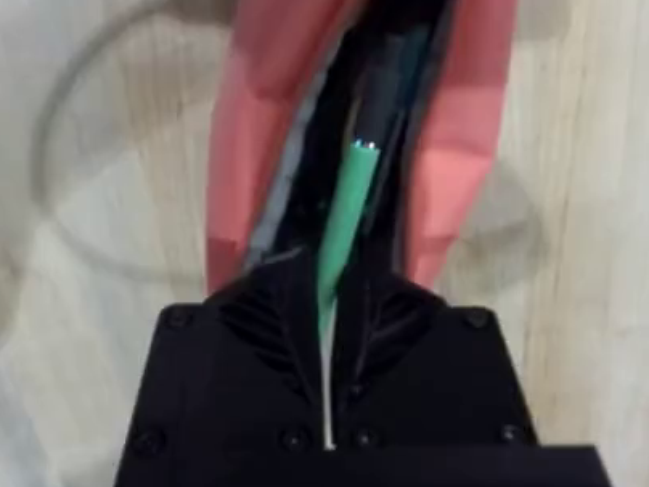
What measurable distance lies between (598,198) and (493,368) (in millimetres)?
196

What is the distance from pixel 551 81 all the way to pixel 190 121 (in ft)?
0.54

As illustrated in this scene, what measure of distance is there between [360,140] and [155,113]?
11.4 cm

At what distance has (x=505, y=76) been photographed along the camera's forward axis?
0.657 ft

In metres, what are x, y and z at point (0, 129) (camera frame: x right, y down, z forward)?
(-0.145, -0.051, 0.262)

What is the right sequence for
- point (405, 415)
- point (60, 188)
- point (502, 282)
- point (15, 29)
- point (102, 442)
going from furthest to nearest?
point (102, 442), point (502, 282), point (60, 188), point (15, 29), point (405, 415)

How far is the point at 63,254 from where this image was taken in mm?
289

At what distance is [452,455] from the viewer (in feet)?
0.34

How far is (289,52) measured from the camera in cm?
19.2

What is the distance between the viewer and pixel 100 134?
10.46 inches

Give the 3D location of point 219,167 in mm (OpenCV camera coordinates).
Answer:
(-38, -27, 211)

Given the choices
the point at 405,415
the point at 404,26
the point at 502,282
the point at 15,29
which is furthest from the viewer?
the point at 502,282

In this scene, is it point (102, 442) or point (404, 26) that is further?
point (102, 442)

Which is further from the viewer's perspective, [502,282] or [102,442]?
[102,442]

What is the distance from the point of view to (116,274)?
11.59 inches

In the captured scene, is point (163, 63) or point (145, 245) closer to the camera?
point (163, 63)

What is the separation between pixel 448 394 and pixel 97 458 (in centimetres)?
28.4

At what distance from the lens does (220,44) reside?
0.829ft

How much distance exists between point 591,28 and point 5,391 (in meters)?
0.34

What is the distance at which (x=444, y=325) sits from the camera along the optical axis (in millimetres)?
142

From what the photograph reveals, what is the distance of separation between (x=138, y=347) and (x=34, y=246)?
0.07 meters

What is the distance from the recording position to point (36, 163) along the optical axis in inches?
10.60

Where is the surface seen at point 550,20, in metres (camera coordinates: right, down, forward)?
(0.099, -0.098, 0.256)
